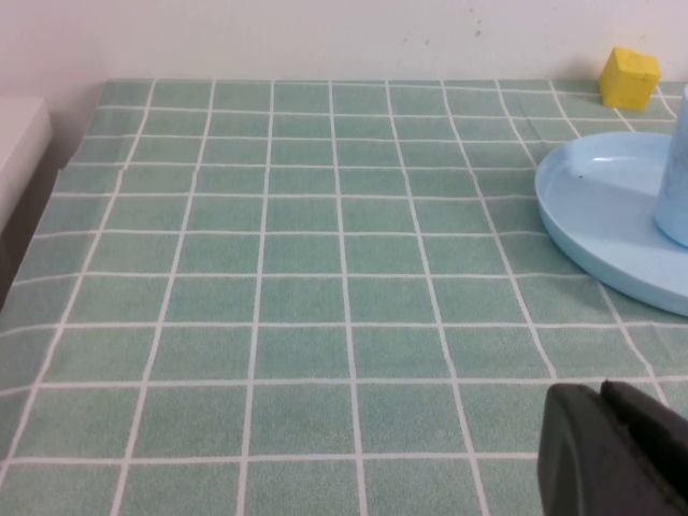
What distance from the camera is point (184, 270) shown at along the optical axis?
13.85 inches

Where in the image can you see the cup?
[675,172]

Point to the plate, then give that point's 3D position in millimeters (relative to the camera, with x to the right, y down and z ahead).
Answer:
(602,214), at (158, -31, 408)

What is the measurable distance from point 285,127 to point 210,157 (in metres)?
0.07

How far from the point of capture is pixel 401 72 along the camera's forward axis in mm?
552

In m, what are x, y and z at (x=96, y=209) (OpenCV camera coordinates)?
(-0.149, -0.033, 0.392)

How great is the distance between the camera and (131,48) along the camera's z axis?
0.52 m

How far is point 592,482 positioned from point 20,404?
0.853 feet

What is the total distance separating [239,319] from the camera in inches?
12.73

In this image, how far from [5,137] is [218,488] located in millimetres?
329

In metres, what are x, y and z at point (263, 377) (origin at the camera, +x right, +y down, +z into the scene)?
(-0.037, 0.051, 0.294)

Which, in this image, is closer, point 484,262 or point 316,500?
point 316,500

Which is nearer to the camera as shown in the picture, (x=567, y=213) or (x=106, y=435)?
(x=106, y=435)

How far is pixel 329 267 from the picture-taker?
359 mm

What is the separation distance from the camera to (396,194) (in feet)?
1.39

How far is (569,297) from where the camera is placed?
1.146 ft

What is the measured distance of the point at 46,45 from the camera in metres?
0.51

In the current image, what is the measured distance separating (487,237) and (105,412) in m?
0.23

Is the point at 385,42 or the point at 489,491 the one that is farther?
the point at 385,42
